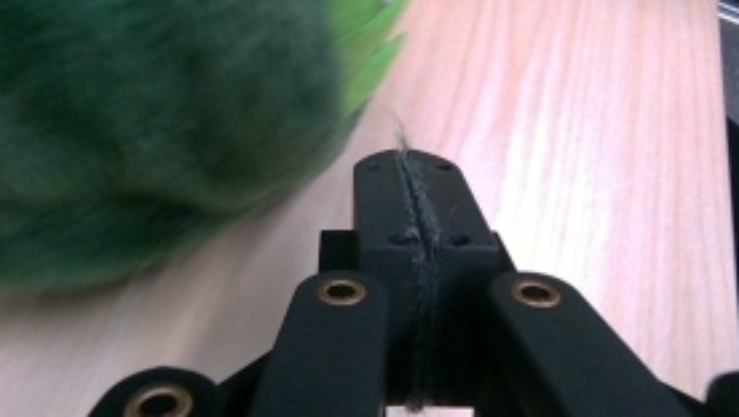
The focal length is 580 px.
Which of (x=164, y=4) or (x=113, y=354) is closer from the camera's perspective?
(x=164, y=4)

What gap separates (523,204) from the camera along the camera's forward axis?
15.3 cm

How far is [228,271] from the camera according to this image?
0.131 m

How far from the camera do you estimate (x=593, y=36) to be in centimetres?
18.4

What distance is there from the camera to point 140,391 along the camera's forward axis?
5.9 centimetres

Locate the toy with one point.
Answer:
(36, 54)

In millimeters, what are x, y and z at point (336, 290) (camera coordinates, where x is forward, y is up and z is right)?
(75, -10, -4)

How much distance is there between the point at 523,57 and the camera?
0.573ft

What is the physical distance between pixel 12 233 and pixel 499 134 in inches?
4.68

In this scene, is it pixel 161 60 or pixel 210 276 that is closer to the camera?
pixel 161 60

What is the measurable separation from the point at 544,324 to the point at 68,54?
8.3 centimetres

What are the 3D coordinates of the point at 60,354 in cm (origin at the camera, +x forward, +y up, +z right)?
(11.7, -2.9, -6.2)

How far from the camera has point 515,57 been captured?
0.571ft

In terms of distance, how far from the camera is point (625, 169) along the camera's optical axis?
0.165 metres

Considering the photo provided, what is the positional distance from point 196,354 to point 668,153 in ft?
0.458

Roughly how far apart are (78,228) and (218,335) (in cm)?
3.6

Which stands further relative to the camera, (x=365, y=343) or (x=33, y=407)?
(x=33, y=407)

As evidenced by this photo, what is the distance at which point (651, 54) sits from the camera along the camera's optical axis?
186 mm
